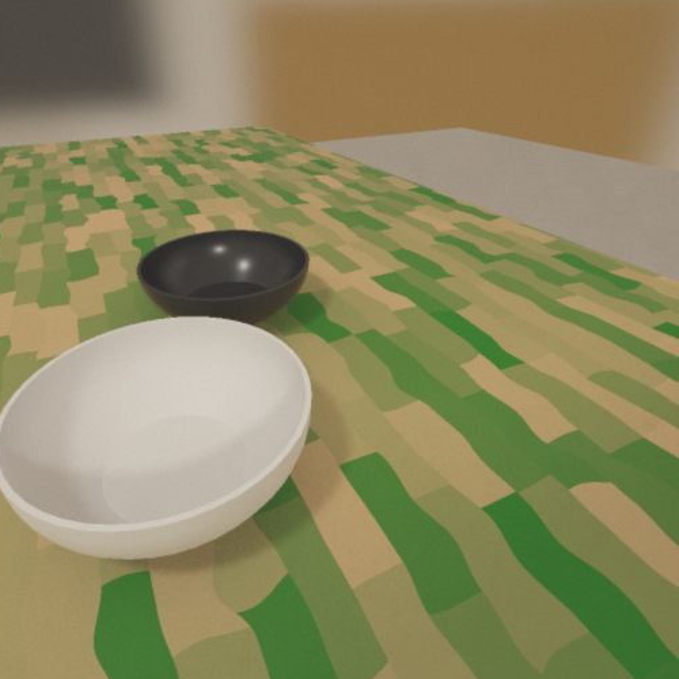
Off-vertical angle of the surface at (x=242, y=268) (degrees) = 44
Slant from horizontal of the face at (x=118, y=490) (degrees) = 0
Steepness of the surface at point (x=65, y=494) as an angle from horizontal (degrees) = 39
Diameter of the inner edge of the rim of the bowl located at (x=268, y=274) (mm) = 140
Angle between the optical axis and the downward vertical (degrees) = 56
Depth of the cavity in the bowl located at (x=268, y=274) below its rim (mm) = 43
